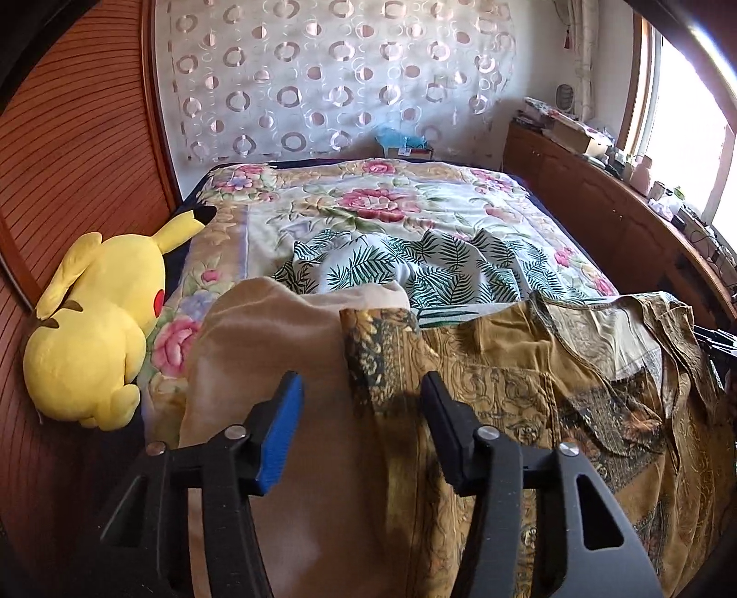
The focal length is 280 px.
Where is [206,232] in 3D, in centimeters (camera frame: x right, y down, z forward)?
(-42.2, -21.5, 67.5)

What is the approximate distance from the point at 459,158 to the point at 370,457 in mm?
2115

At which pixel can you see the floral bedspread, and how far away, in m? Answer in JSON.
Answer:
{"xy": [368, 197], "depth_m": 0.903}

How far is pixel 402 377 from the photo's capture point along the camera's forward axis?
11.8 centimetres

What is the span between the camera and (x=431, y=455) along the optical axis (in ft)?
0.328

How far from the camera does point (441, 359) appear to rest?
0.580ft

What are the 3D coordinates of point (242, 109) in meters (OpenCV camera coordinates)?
(-0.719, -1.226, 1.307)

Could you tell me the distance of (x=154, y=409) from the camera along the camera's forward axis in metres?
0.340

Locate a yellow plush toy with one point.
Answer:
(92,321)

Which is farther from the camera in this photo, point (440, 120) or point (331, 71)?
point (440, 120)

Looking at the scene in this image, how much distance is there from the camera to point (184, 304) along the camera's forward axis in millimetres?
481

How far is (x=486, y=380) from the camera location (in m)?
0.170

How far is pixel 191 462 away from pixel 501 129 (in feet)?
7.632

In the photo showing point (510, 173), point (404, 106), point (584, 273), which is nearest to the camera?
point (584, 273)

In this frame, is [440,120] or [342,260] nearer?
[342,260]

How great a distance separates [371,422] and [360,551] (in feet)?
0.190

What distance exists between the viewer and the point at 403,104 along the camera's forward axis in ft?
4.786

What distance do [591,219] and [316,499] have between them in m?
1.763

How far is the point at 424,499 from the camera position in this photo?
0.090m
